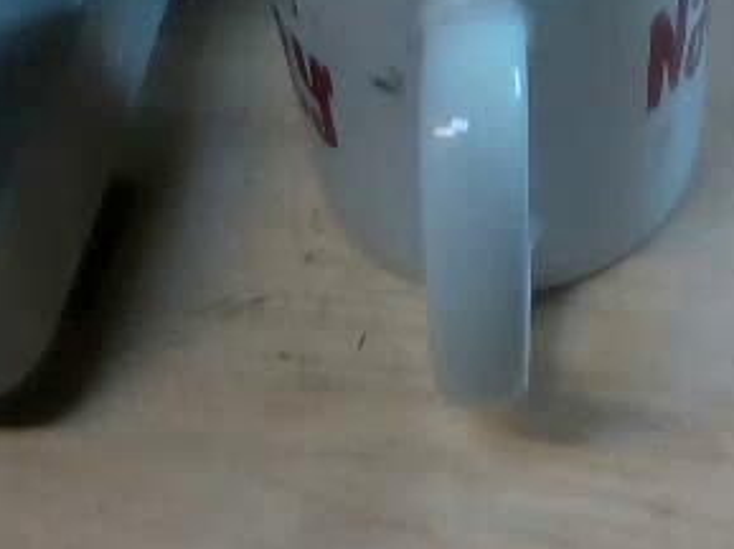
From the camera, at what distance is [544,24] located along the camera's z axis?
10.04 inches

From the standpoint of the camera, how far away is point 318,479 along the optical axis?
291 mm

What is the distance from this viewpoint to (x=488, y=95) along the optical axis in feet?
0.767

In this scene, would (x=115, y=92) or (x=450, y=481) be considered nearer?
(x=450, y=481)

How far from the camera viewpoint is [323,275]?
0.319 metres

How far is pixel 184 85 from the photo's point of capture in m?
0.356

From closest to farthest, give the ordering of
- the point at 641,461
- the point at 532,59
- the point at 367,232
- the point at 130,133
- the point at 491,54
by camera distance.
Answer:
the point at 491,54 < the point at 532,59 < the point at 641,461 < the point at 367,232 < the point at 130,133

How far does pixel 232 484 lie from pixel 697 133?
0.377 ft

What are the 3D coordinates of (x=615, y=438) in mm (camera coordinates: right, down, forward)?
(46, 30, 288)

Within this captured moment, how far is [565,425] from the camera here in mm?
291

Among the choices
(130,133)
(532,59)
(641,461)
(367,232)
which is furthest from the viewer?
(130,133)

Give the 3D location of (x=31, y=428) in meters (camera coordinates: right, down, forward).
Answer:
(-0.067, 0.031, 0.306)

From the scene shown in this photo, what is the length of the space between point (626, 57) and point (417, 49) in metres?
0.040

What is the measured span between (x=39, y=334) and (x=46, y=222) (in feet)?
0.070

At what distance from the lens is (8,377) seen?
0.292 m

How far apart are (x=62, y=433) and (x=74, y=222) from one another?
1.64 inches

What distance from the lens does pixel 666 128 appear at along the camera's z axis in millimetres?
293

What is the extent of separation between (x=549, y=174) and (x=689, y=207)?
0.048m

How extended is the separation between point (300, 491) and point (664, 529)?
6.7 cm

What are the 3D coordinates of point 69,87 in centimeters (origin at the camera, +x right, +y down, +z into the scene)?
(-5.6, -3.5, 29.7)

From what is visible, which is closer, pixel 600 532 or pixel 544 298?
pixel 600 532

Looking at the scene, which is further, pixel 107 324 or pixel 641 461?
pixel 107 324

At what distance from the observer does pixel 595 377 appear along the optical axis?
297 mm
